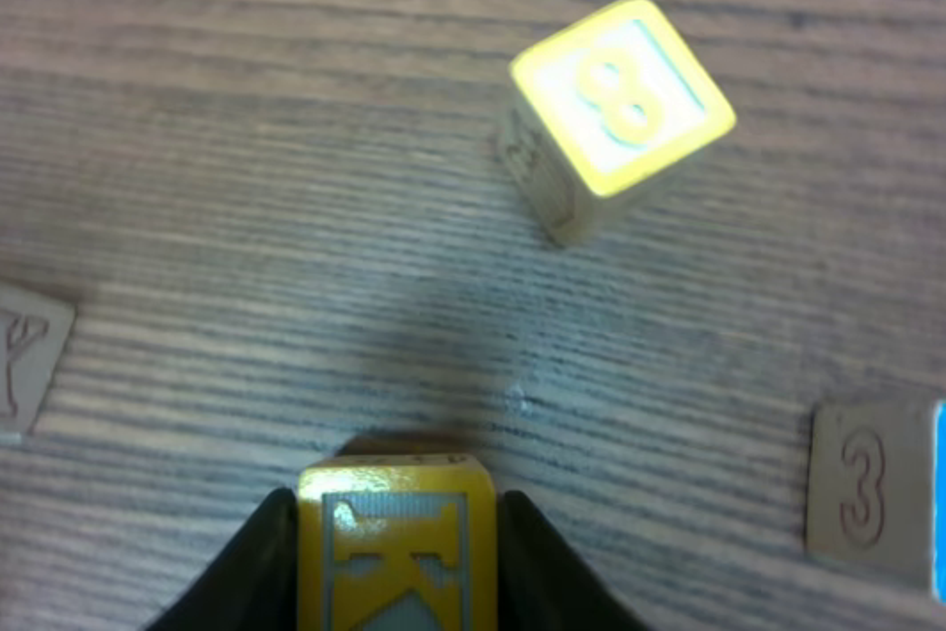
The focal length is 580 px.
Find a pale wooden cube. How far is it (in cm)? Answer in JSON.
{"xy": [619, 107], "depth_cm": 9.6}
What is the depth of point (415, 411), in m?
0.121
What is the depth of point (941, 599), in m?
0.083
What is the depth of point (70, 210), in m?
0.132
